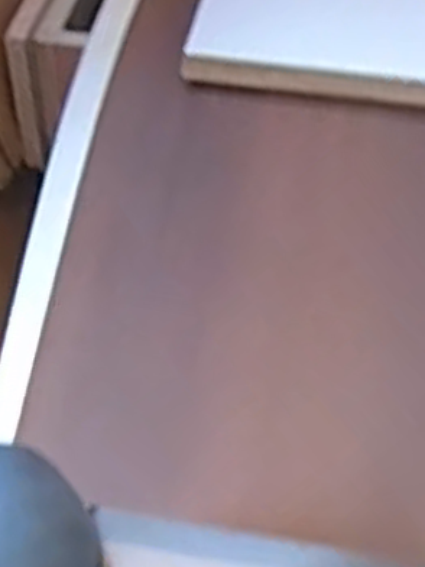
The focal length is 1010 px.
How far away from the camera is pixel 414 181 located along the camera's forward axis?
798mm

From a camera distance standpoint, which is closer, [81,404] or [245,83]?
[81,404]

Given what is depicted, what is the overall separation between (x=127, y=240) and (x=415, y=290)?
225 millimetres

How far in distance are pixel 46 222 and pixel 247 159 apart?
17.2 cm

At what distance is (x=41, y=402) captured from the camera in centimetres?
75.4

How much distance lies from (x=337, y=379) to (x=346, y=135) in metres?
0.204

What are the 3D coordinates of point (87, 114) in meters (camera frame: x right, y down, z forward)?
(-0.106, -0.142, 0.848)

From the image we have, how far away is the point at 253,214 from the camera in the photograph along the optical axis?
2.584ft

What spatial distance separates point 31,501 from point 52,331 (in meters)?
0.346

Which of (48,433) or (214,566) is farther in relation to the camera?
(214,566)

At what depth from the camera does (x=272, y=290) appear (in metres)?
0.762

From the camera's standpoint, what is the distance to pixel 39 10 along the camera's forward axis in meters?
0.919

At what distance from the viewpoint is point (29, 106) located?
36.69 inches

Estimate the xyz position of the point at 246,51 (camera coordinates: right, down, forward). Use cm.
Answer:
(2.9, -19.8, 85.8)

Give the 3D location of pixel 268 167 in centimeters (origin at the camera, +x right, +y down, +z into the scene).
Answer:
(4.5, -9.4, 81.5)

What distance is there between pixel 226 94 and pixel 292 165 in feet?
0.312

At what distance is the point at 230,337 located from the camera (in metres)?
0.758

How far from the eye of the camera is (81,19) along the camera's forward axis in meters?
0.930

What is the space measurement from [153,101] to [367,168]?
0.191m

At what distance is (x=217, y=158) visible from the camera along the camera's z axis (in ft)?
2.705
